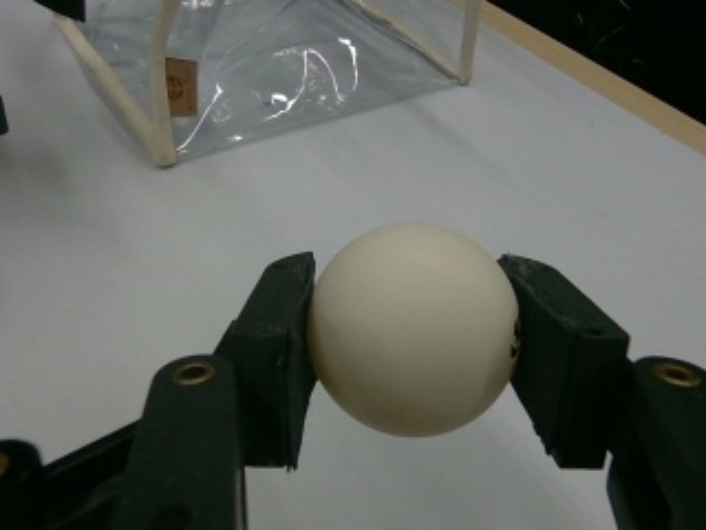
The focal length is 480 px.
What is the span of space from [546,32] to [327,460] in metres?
1.66

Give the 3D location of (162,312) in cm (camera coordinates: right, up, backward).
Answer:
(-8.5, -2.1, -21.6)

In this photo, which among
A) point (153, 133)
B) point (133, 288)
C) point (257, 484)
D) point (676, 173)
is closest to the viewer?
point (257, 484)

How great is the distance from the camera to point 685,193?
1.040 ft

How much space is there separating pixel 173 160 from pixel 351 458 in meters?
0.20

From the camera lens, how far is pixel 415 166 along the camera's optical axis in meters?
0.30

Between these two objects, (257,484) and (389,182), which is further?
(389,182)

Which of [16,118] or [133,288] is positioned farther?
[16,118]

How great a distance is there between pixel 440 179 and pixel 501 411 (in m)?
0.15

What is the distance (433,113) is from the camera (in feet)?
1.15

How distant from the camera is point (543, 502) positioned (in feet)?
0.58

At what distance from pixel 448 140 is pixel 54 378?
0.866 ft

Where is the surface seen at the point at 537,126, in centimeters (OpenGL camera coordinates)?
(13.7, 10.3, -35.2)

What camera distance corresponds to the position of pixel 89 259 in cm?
23.1

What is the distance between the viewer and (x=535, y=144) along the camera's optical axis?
0.34 meters

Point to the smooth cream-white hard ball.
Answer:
(409,330)

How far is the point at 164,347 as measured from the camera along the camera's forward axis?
0.20m

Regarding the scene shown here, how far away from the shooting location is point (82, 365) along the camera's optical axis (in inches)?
7.72
